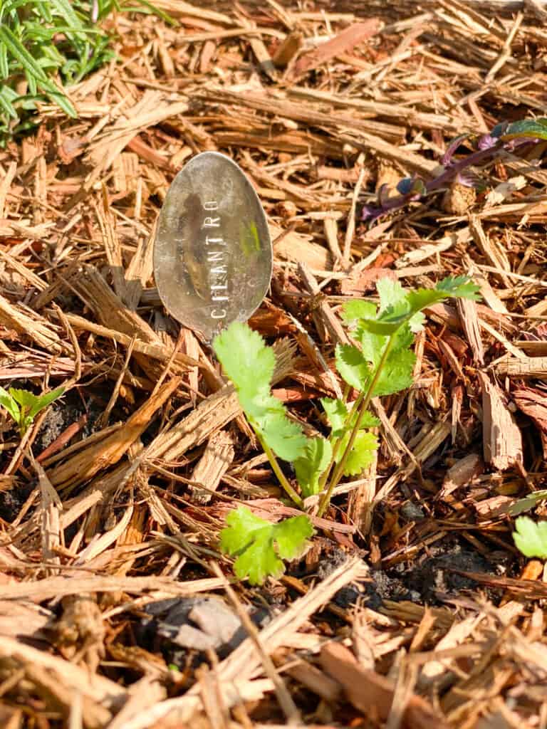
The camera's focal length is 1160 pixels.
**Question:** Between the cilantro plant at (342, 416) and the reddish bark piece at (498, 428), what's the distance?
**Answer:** Approx. 2.3 inches

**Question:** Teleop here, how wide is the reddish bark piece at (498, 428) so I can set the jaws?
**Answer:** Approx. 0.5 inches

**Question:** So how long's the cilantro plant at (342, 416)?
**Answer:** Approx. 4.2 inches

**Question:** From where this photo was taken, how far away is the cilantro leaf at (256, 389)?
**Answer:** Approx. 13.5 inches

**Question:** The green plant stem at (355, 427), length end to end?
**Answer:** Approx. 2.5 inches

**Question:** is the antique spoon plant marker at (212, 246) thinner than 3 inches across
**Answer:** Yes

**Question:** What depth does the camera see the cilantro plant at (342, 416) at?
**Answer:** Approx. 14.9 inches

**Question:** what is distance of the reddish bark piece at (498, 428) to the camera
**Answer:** Approx. 15.6 inches

